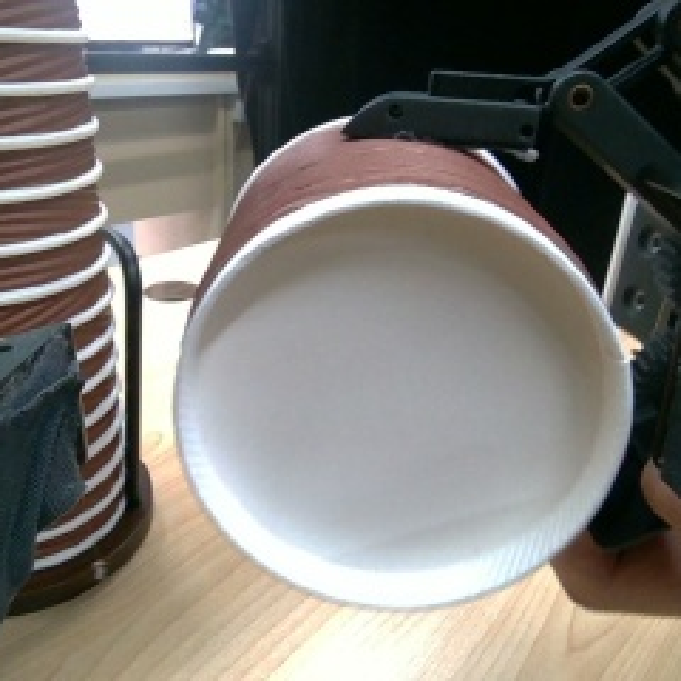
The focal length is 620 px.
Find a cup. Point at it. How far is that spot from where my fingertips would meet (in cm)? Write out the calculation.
Where the fingertips would meet: at (358, 381), depth ≈ 11.4 cm
Cup: at (404, 404), depth ≈ 7.0 cm
Forward = object depth − fingertip depth = 7.0 − 11.4 = -4.4 cm
Right of the fingertips ≈ 0.2 cm
Down from the fingertips ≈ 0.0 cm
Total distance = √(forward² + right² + down²) = √((-4.4)² + 0.2² + 0.0²) = 4.4 cm
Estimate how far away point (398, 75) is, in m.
1.50
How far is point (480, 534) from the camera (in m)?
0.07
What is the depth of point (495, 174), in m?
0.09
